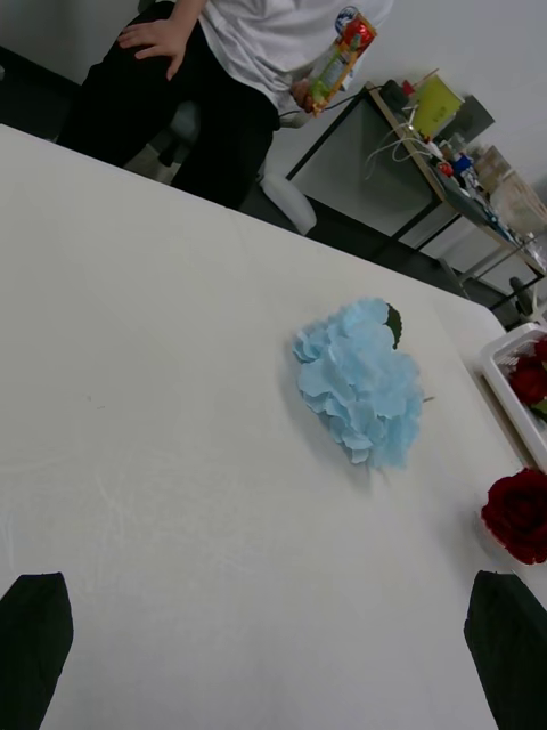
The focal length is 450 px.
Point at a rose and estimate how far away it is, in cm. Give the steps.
Position in the image: (521, 516)
Opposite edges: (513, 476), (513, 557)
Span in pixels = 557 - 476 = 81 px
Physical span ≈ 8.7 cm
Depth = focal length × physical span / span in pixels = 450 × 8.7 / 81 = 48.3 cm
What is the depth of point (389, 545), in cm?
39.7
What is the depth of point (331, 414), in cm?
40.7
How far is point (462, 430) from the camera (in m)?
0.631
